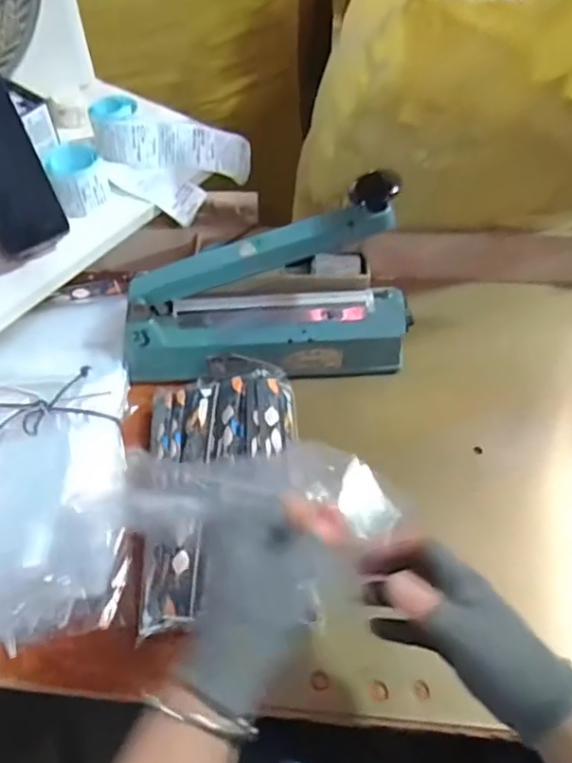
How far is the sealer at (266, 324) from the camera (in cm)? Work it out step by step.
Edges: (126, 315), (410, 315)
Actual size ≈ 29.0 cm
Size in pixels = 410 - 126 = 284 px
Focal length ≈ 590 px
Distance = focal length × actual size / size in pixels = 590 × 29.0 / 284 = 60.2 cm
